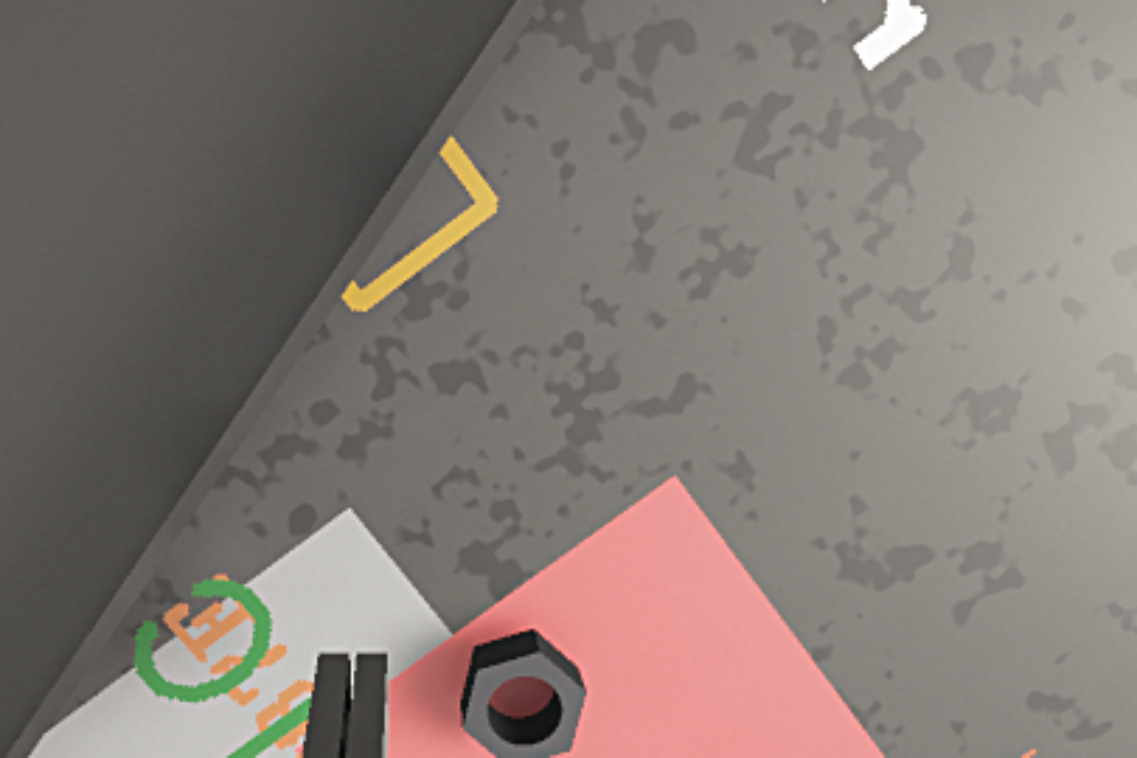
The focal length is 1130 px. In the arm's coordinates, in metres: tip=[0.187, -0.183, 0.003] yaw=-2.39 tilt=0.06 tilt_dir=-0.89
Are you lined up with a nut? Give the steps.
Nut: at (534, 728)
Spot straight below the gripper: (361, 623)
Gap right in the picture ≈ 0.030 m
Gap up in the picture ≈ -0.017 m
Picture right, in the arm's axes = (cos(yaw), sin(yaw)) = (cos(-2.39), sin(-2.39)) = (-0.731, -0.683)
Picture up, in the arm's axes = (-sin(yaw), cos(yaw)) = (0.683, -0.731)
Move = gap right × picture right + gap up × picture up = 0.030 × (-0.731, -0.683) + (-0.017) × (0.683, -0.731) = (-0.034, -0.008) m
New position = tip + move = (0.187, -0.183) + (-0.034, -0.008) = (0.153, -0.191) m
Length of the move = √((-0.034)² + (-0.008)²) = 0.035 m
Lined up (within 0.02 m)? 0.035 ≥ 0.02, so no
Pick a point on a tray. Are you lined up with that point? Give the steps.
Tray: at (43, 147)
Spot straight below the gripper: (361, 623)
Gap right in the picture ≈ -0.050 m
Gap up in the picture ≈ 0.082 m
Picture right, in the arm's axes = (cos(yaw), sin(yaw)) = (cos(-2.39), sin(-2.39)) = (-0.731, -0.683)
Picture up, in the arm's axes = (-sin(yaw), cos(yaw)) = (0.683, -0.731)
Move = gap right × picture right + gap up × picture up = -0.050 × (-0.731, -0.683) + 0.082 × (0.683, -0.731) = (0.093, -0.026) m
New position = tip + move = (0.187, -0.183) + (0.093, -0.026) = (0.280, -0.209) m
Length of the move = √(0.093² + (-0.026)²) = 0.097 m
Lined up (within 0.02 m)? 0.097 ≥ 0.02, so no
